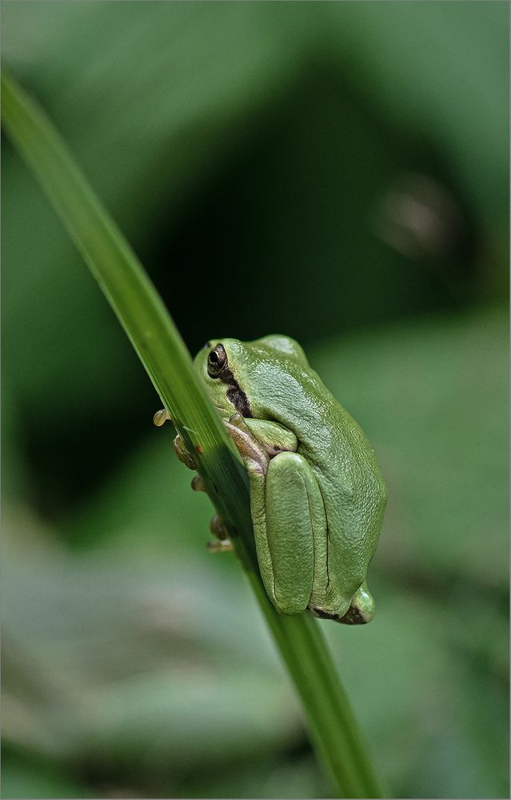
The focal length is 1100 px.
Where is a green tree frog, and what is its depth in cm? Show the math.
Location: (299, 477)
Edges: (249, 342), (352, 623)
Size in pixels = √((352 - 249)² + (623 - 342)²) = 299 px
Actual size ≈ 3.7 cm
Distance = focal length · actual size / size in pixels = 1100 · 3.7 / 299 = 13.6 cm
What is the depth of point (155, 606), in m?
0.187
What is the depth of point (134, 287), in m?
0.117
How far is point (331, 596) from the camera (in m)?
0.135
